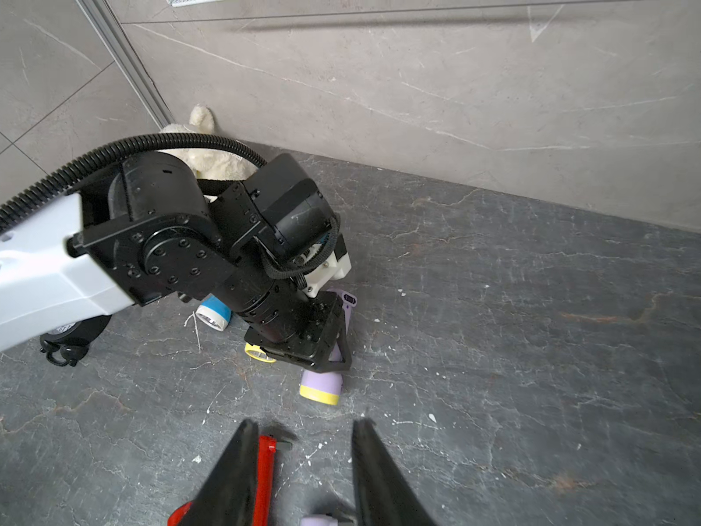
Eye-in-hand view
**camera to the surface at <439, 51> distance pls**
38.7 centimeters

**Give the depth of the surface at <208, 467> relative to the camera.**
33.5 centimeters

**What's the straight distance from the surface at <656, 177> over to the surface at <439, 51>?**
29.6 centimeters

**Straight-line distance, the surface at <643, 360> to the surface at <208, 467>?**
50.0 centimeters

